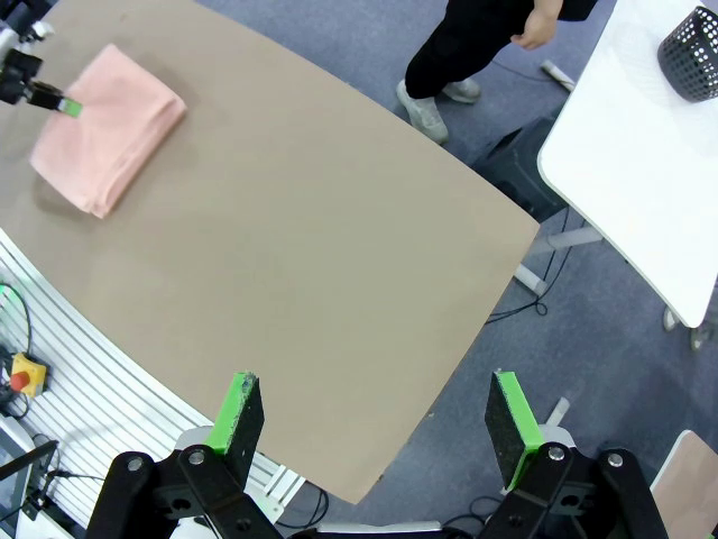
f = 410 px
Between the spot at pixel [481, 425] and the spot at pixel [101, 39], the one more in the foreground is the spot at pixel [101, 39].
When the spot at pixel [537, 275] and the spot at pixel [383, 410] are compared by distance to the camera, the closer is the spot at pixel [383, 410].
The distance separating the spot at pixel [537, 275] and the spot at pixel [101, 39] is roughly 172 cm.
